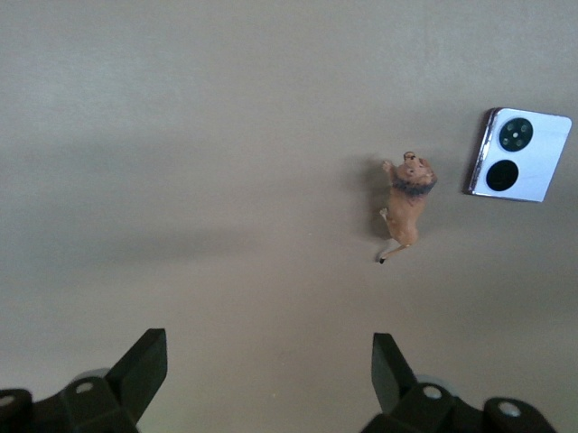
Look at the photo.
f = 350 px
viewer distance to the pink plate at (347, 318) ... not in frame
straight-line distance the lion at (408, 200) to pixel (228, 228) ... 186 mm
